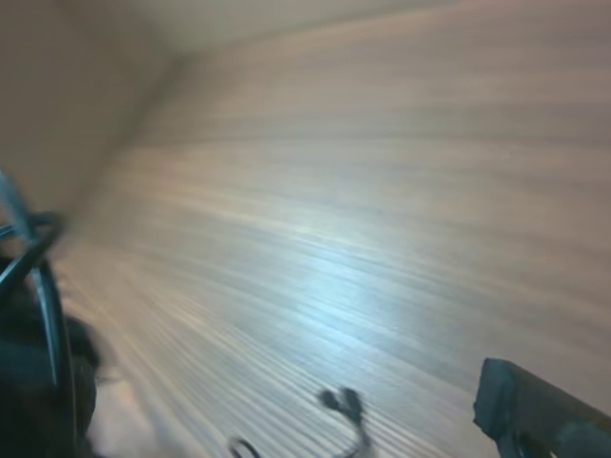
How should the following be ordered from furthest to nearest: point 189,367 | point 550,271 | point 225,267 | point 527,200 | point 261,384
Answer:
point 225,267 → point 189,367 → point 261,384 → point 527,200 → point 550,271

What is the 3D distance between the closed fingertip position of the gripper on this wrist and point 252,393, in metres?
0.345

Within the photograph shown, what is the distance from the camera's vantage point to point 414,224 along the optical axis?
415mm

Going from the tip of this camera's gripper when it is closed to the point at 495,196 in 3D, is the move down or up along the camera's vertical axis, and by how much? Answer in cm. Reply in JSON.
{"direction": "up", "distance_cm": 6.5}

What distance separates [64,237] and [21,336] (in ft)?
2.745

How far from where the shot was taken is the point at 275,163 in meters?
0.584

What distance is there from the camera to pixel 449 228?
0.393m

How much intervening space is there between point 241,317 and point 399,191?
0.225 meters

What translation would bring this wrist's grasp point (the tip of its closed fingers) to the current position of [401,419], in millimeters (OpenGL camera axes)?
(79, -116, -234)

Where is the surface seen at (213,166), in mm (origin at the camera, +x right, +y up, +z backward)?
(-150, 103, -668)

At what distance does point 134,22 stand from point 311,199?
2.323 ft

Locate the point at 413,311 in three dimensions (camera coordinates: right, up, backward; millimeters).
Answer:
(95, -73, -370)

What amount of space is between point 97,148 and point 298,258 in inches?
26.32

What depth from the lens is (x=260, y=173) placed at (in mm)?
589

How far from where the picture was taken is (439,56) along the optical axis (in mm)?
520

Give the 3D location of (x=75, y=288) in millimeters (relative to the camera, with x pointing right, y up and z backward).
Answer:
(-399, -103, -702)

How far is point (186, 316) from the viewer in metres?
0.519

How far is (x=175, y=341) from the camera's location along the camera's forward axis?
506 mm

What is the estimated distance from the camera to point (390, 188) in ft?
1.488

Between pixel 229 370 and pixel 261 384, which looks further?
pixel 229 370

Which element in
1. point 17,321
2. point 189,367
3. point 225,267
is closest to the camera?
point 17,321

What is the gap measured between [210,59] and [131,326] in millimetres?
607

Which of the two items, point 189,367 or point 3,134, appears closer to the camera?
point 189,367

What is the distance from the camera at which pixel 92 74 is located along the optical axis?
875 millimetres

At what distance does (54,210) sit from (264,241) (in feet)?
1.996

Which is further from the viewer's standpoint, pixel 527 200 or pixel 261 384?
pixel 261 384

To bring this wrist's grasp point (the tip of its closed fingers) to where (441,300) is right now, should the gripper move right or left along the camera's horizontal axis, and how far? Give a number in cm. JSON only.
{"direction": "right", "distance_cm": 12.1}
